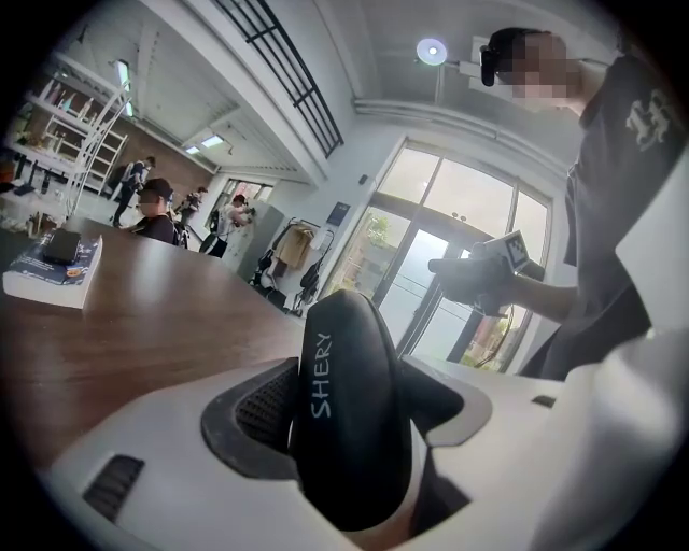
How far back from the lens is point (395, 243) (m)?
Point (395, 243) appears at a camera distance of 2.74 meters.
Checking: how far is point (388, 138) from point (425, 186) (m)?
Measured in 3D, the distance from point (388, 138) to point (425, 186) is 1.42 meters.
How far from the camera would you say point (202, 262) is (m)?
In camera coordinates, point (202, 262) has a depth of 0.63 meters.
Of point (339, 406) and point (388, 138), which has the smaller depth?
Comparing point (339, 406) and point (388, 138), the smaller distance from the camera belongs to point (339, 406).
